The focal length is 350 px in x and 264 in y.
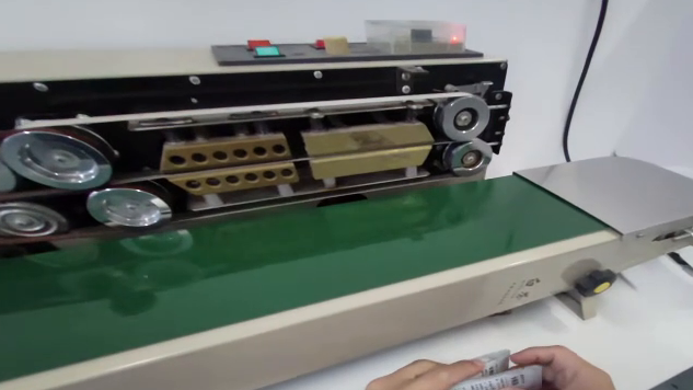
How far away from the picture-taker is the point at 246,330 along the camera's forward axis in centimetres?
19.4

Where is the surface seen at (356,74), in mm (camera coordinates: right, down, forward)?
(14, -124, 341)

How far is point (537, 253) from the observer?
0.231 meters

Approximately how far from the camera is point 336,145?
12.77 inches

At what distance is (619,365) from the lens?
0.798 ft

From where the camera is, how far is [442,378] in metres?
0.194

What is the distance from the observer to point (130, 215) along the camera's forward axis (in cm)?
31.8

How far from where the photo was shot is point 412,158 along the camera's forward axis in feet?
1.153

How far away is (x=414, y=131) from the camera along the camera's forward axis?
0.333m

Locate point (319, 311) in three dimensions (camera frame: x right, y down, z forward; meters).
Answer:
(-0.018, 0.090, 0.203)

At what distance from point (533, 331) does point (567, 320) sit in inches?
1.87

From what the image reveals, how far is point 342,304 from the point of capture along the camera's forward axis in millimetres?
207

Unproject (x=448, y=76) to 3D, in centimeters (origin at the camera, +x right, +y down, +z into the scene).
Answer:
(9.8, -13.9, 36.2)

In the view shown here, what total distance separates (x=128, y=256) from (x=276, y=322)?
0.656ft
